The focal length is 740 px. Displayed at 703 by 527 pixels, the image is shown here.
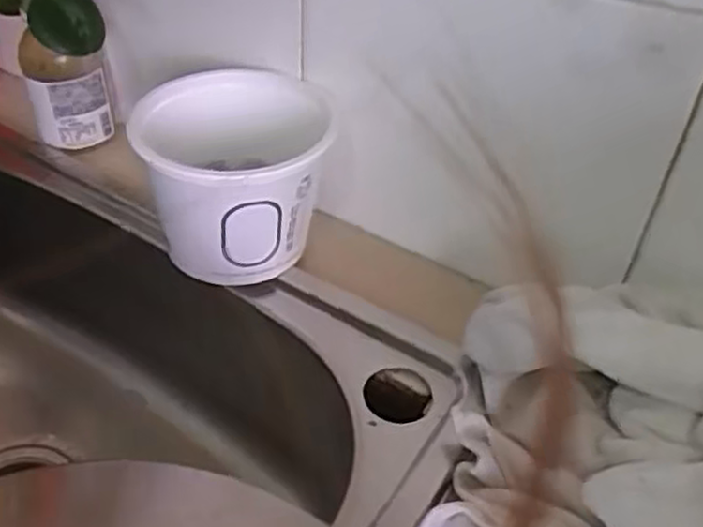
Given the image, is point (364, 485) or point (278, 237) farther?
point (278, 237)

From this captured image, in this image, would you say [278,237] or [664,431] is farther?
[278,237]

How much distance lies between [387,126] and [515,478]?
0.665 ft

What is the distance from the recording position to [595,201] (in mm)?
390

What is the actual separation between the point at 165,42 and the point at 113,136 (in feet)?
0.31

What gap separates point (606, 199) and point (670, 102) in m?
0.06

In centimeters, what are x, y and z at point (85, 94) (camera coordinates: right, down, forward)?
(-18.7, -11.9, 49.5)

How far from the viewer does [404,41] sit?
39.2 cm

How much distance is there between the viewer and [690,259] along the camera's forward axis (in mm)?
384

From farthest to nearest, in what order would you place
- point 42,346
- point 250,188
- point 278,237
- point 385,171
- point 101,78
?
point 42,346 > point 101,78 > point 385,171 > point 278,237 > point 250,188

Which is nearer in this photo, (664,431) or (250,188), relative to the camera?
(664,431)

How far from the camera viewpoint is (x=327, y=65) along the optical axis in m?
0.42

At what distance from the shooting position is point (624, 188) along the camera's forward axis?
37.7cm

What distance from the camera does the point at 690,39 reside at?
0.31 m

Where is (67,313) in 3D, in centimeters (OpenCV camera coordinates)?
(-23.2, 4.1, 57.7)

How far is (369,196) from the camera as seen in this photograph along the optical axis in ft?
1.52

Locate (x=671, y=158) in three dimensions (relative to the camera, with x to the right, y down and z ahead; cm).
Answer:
(14.1, -4.7, 35.6)

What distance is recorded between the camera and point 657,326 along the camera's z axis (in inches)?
13.08

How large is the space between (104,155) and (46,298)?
140 mm

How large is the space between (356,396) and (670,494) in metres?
0.15

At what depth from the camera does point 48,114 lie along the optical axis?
0.50 meters

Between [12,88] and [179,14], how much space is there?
0.24 meters

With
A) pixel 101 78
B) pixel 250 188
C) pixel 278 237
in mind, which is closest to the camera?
pixel 250 188
